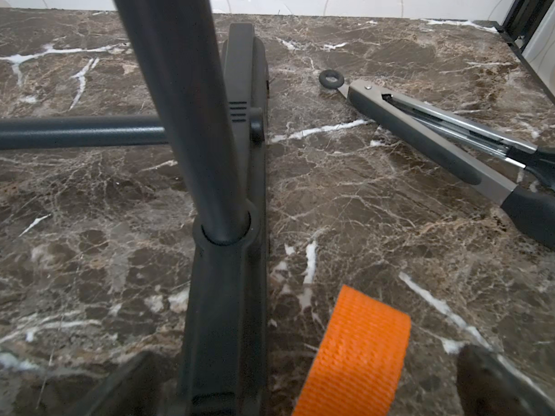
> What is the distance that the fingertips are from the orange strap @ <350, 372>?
0.013 meters
